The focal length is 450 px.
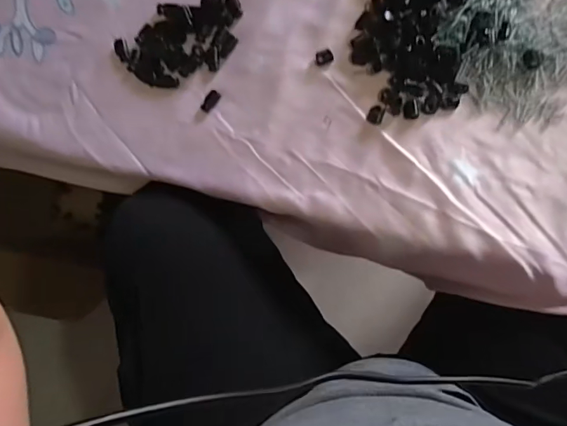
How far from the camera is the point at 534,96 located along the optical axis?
354mm

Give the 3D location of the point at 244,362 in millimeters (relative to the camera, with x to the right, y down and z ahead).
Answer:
(-35, 137, 417)

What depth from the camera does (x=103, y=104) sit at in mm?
432

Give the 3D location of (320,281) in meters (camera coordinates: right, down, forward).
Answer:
(0.074, 0.132, 0.873)

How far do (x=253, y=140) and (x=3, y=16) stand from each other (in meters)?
0.286

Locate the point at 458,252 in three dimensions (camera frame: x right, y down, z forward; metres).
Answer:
(0.147, 0.032, 0.369)

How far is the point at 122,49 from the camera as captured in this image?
426mm

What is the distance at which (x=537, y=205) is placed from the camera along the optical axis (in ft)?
1.160

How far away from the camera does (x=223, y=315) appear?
0.425 m

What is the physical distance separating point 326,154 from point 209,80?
0.421 feet

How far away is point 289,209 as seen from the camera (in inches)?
15.70

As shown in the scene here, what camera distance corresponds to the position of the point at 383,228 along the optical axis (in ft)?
1.250

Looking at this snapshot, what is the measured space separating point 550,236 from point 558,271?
0.028 m

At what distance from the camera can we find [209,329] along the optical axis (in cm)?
42.1

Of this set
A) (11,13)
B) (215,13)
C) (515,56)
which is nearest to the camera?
(515,56)

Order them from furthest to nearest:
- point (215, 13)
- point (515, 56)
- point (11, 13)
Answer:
point (11, 13)
point (215, 13)
point (515, 56)

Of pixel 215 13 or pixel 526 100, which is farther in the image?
pixel 215 13

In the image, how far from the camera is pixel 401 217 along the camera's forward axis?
1.234 feet

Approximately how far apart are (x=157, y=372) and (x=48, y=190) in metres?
0.655

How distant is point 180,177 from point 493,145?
276 mm

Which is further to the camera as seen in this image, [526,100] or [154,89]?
[154,89]

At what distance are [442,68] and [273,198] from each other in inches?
7.06

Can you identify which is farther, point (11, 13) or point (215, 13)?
point (11, 13)
